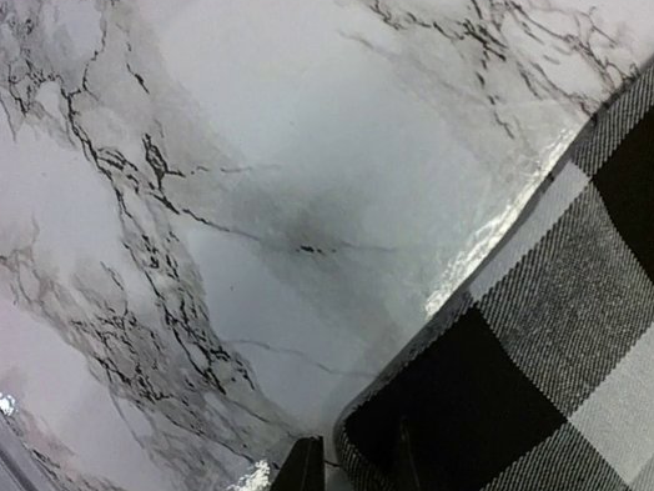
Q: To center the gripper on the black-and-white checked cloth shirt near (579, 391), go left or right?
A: Right, I think.
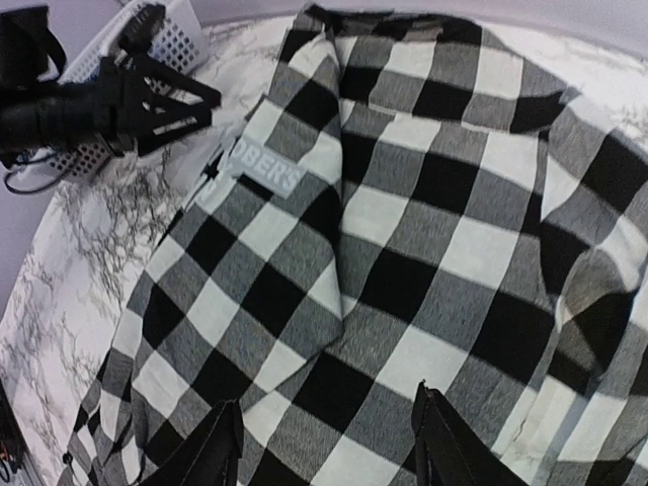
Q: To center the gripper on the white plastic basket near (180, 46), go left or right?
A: Left, I think.
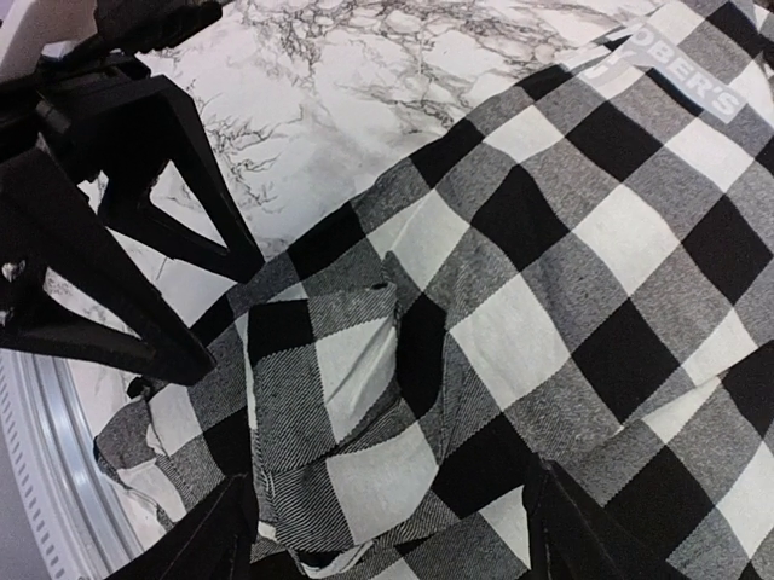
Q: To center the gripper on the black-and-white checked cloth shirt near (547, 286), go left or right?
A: Right, I think.
